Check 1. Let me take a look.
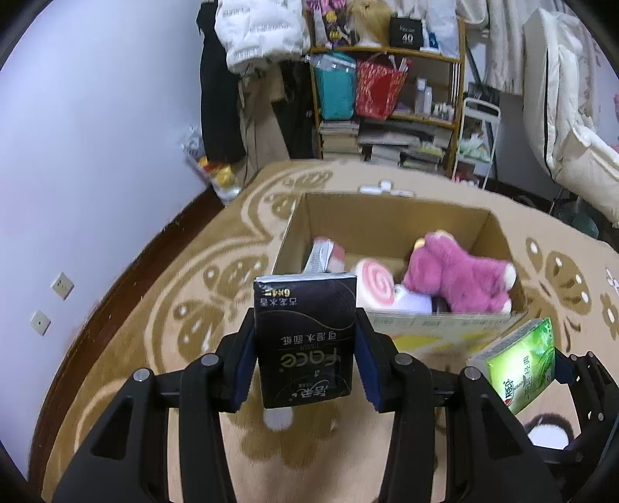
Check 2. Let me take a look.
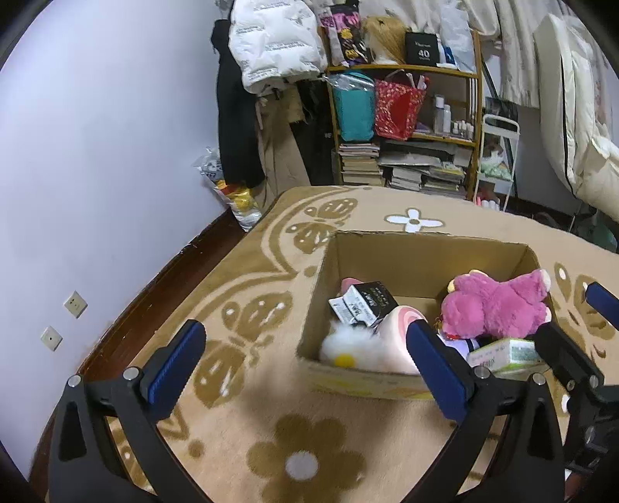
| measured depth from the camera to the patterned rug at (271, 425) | 20.6 cm. |
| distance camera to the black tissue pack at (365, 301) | 23.2 cm. |
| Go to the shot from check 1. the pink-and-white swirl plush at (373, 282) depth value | 23.7 cm. |
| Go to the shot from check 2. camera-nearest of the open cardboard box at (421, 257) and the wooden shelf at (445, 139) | The open cardboard box. |
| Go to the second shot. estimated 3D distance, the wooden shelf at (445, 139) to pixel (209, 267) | 131.8 cm. |
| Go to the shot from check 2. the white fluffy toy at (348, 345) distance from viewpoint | 18.3 cm. |
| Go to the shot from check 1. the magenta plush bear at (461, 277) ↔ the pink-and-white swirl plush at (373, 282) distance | 9.0 cm. |
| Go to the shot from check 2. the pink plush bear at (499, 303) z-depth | 15.1 cm. |
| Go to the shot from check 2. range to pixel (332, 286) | 25.9 cm. |
